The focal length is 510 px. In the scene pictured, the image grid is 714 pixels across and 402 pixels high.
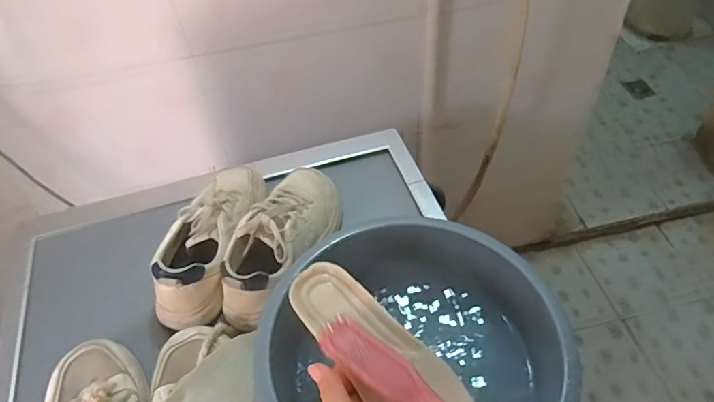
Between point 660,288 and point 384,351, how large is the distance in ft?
4.901

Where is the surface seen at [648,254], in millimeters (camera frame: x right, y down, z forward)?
(961, 176, 1680)

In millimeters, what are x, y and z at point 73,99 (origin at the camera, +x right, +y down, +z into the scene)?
(-557, -199, 1002)

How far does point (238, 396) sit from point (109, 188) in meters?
0.775

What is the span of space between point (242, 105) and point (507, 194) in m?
0.949

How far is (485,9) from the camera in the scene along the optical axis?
3.250ft

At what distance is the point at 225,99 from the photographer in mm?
1006

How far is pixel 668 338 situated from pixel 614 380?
0.228 m

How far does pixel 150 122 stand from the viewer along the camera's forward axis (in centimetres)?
105.2

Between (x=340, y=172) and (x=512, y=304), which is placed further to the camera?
(x=340, y=172)

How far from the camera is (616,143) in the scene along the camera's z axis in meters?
1.916

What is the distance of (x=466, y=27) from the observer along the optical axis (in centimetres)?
102.7

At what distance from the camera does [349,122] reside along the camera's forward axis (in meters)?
1.133

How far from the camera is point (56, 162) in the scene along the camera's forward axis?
105.0 centimetres

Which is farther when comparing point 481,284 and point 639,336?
point 639,336

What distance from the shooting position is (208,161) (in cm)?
108.8

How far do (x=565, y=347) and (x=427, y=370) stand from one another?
0.138m

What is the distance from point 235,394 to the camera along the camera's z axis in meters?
0.494

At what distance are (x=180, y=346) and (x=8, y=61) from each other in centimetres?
71.9

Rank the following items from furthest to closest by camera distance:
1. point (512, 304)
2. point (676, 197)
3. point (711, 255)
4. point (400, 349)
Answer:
point (676, 197) > point (711, 255) > point (512, 304) > point (400, 349)

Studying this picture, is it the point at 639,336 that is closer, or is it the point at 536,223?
the point at 639,336

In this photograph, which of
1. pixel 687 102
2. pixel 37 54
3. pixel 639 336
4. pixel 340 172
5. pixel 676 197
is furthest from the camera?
pixel 687 102

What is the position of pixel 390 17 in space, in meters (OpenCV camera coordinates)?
(0.066, -0.359, 0.997)
